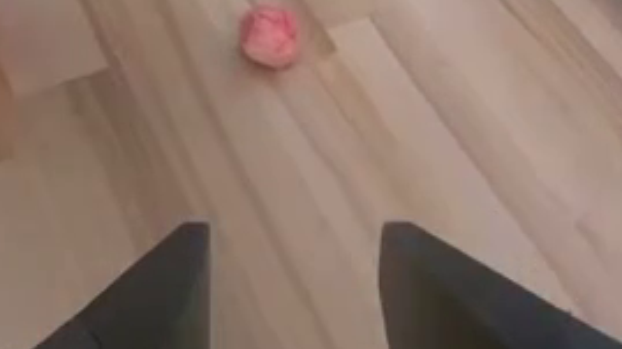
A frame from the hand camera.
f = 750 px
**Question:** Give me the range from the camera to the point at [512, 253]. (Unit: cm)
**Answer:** Roughly 30.6 cm

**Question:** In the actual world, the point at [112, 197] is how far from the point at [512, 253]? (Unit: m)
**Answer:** Roughly 0.158 m

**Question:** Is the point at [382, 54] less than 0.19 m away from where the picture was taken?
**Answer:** Nope

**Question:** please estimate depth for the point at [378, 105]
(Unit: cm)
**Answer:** Roughly 32.7 cm

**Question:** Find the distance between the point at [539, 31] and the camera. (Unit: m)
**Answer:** Roughly 0.364 m

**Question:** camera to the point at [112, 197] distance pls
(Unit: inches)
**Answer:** Roughly 11.2 in

